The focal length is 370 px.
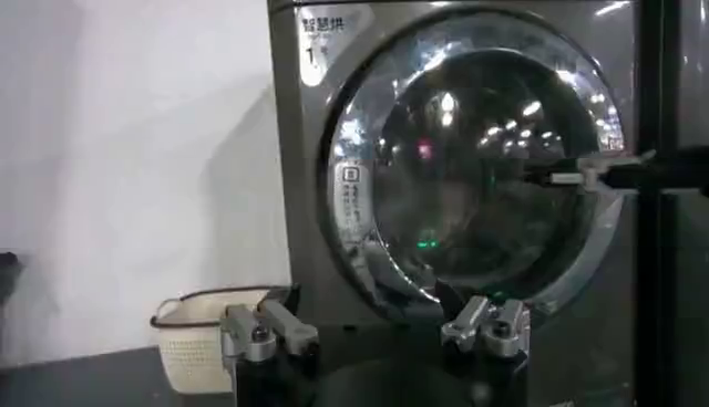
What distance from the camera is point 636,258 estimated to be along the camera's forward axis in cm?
67.7

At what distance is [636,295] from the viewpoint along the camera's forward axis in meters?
0.68

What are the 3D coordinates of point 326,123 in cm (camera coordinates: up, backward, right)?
(13.9, -59.7, -4.8)

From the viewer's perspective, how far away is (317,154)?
1.982 ft

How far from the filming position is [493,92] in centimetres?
60.7

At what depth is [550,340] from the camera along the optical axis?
2.189ft

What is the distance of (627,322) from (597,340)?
6.7 centimetres

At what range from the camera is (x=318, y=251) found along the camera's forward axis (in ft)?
2.03

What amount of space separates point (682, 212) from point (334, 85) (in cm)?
64.4

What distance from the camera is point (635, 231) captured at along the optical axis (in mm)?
670

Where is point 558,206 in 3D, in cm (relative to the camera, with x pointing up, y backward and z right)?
(0.3, -61.3, 34.2)

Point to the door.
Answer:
(476, 166)

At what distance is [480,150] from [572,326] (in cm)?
37.2

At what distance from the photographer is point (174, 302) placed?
924 millimetres

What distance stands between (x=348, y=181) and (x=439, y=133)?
178 mm
